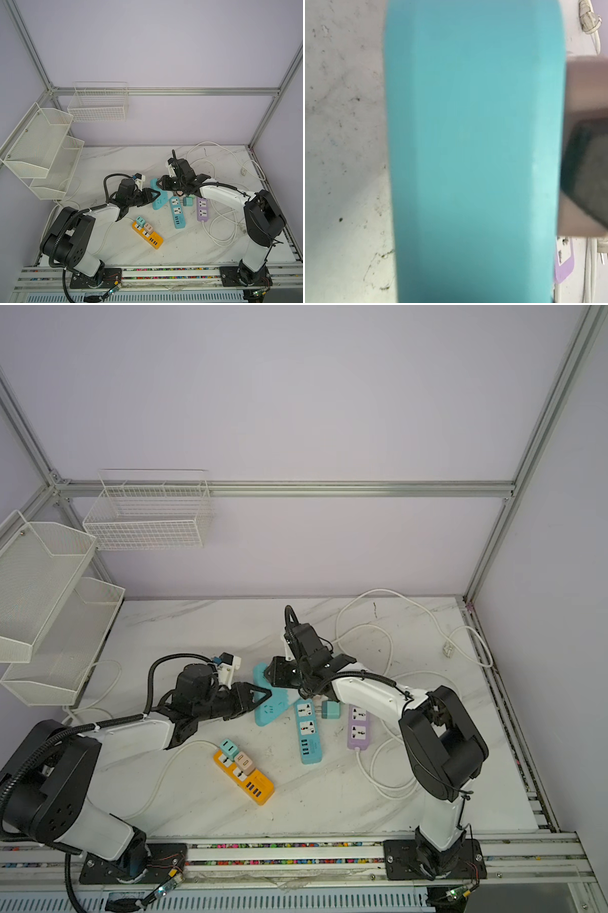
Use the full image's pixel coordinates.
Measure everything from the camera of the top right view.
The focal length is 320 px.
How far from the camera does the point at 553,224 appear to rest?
0.06 metres

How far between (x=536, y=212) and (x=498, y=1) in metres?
0.04

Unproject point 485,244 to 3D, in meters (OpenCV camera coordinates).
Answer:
(0.006, 0.016, 0.061)

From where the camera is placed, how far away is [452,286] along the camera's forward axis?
6.3 centimetres

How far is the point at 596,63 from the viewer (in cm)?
7.0

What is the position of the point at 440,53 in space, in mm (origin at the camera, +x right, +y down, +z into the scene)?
(-2, -15, 52)

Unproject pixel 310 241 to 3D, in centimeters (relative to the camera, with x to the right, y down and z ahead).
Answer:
(-6.8, 3.8, 15.9)

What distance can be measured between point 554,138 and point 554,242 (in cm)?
2.0

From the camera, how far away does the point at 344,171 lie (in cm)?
17.4

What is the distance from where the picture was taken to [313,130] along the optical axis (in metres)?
0.16

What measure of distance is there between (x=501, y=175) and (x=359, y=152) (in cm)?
13.9

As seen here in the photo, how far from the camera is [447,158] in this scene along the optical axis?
56 millimetres

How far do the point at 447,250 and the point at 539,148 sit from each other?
0.080 feet

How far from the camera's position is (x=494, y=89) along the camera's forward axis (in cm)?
5.3

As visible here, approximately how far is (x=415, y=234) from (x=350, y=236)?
0.13 m

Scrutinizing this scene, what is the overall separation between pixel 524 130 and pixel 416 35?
0.02 meters

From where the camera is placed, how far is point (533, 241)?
0.06 m

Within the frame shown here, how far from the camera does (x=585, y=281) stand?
1.436ft
